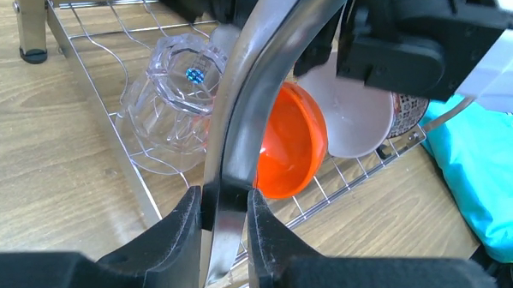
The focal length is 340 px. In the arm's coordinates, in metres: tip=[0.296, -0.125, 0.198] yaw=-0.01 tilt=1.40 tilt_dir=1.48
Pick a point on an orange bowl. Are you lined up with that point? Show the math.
Orange bowl: pixel (295, 143)
Going straight down, the gripper lands at: (226, 196)
Gap right in the image ~ 0.098 m
Gap up in the image ~ 0.096 m
Image right, in the arm's axes = (cos(yaw), sin(yaw)) = (cos(-0.01), sin(-0.01)) = (1.000, -0.010)
Image up, in the arm's axes = (-sin(yaw), cos(yaw)) = (0.010, 1.000)
Move = gap right * image right + gap up * image up = 0.098 * (1.000, -0.010) + 0.096 * (0.010, 1.000) = (0.099, 0.095) m
Target = tip + move = (0.296, -0.125) + (0.099, 0.095) = (0.395, -0.030) m
Distance to move = sqrt(0.099**2 + 0.095**2) = 0.137 m
Lined up (within 0.02 m)? 0.137 >= 0.02, so no
